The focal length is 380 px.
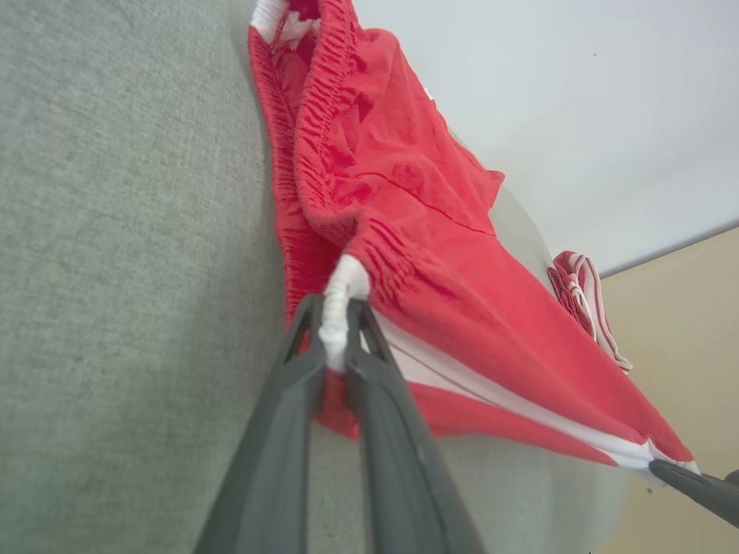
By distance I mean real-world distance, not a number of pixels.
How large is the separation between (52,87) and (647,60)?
86.0 centimetres

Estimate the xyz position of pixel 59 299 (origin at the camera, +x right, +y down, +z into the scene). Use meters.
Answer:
(-0.076, 0.005, 0.083)

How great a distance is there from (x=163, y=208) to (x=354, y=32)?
13.8cm

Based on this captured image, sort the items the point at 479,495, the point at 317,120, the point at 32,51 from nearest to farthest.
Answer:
the point at 32,51, the point at 317,120, the point at 479,495

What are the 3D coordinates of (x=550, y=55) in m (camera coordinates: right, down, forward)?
(0.288, -0.354, 0.648)

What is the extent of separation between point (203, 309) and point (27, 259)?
0.047 metres

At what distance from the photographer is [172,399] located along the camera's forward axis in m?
0.098

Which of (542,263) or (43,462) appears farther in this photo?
(542,263)

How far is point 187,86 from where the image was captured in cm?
13.9

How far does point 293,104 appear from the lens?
0.182 metres

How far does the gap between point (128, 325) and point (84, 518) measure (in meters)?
0.047

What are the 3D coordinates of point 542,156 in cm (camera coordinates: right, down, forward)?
(35.4, -24.8, 83.7)

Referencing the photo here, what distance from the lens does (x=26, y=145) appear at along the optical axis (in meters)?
0.088

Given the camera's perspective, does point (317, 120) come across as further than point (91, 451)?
Yes

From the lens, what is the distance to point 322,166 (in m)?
0.174

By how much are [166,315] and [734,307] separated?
1.301 m

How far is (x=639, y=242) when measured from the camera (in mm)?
1124

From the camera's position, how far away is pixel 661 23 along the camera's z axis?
24.81 inches

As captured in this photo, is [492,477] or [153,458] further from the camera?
[492,477]

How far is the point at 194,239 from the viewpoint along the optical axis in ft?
0.389

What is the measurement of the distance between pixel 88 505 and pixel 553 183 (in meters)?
0.995

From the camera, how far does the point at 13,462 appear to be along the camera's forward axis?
67 mm

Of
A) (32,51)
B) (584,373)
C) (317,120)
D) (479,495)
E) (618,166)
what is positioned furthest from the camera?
(618,166)
